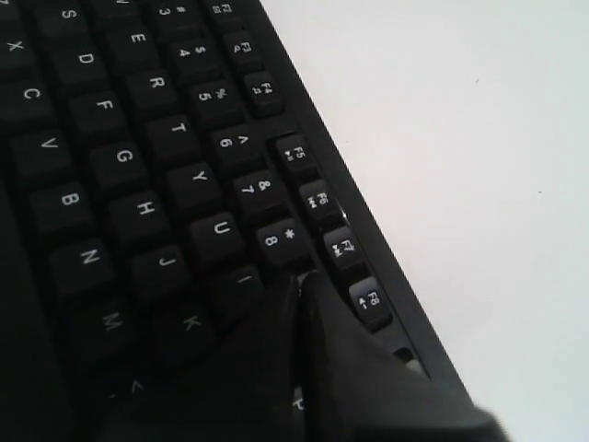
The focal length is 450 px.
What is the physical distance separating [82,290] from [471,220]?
16.4cm

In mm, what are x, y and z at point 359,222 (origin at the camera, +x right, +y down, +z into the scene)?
(23, 7, 161)

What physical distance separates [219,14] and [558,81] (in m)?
0.208

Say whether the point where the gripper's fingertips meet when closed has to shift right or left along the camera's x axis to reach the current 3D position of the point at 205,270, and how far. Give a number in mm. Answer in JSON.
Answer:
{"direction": "left", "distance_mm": 28}

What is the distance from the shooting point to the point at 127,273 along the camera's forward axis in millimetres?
132

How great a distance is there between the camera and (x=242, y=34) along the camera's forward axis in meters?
0.177

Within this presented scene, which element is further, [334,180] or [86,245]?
[334,180]

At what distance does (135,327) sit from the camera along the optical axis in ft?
0.413

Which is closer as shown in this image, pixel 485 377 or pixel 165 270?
pixel 165 270

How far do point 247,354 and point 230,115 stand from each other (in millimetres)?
105

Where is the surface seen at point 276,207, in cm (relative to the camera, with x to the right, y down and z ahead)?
(-0.6, 0.1, 15.3)

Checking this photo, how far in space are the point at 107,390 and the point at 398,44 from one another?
0.209m

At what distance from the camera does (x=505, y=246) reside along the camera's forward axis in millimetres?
210

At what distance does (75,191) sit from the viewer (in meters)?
0.135

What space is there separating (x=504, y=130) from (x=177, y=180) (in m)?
0.179

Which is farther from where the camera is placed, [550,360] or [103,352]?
[550,360]

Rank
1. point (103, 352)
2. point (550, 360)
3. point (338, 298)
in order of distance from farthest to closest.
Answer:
point (550, 360)
point (103, 352)
point (338, 298)

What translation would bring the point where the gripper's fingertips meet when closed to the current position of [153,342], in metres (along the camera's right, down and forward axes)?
(-0.040, 0.004, 0.005)

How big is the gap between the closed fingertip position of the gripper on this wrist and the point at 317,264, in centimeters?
3.4

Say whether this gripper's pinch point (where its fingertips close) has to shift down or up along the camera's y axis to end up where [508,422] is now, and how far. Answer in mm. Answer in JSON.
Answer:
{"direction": "down", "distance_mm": 50}

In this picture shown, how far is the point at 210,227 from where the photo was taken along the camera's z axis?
0.467 feet

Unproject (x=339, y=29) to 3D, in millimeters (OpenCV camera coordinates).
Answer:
(23, -88, 232)

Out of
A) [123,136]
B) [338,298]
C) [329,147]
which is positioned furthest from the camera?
[329,147]

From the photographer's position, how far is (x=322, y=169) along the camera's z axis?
6.51 inches

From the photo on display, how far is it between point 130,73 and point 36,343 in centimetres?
9.1

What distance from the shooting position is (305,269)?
0.486 ft

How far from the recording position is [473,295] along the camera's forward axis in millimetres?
194
